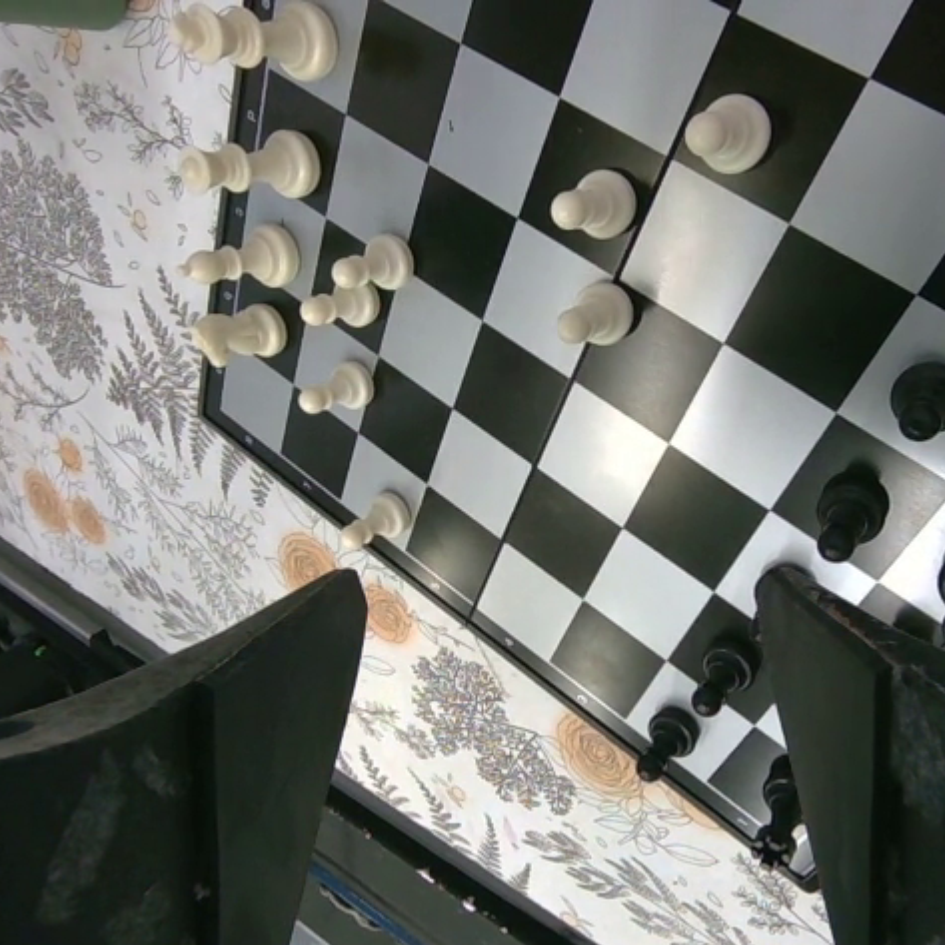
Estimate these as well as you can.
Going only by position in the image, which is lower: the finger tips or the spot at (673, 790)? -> The spot at (673, 790).
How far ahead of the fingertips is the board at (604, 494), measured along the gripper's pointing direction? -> 6.3 centimetres.
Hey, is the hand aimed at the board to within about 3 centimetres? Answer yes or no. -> No.
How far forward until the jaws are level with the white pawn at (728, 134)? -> 7.4 centimetres.
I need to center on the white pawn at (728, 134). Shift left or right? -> Right.
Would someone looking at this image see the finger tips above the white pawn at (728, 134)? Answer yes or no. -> No.
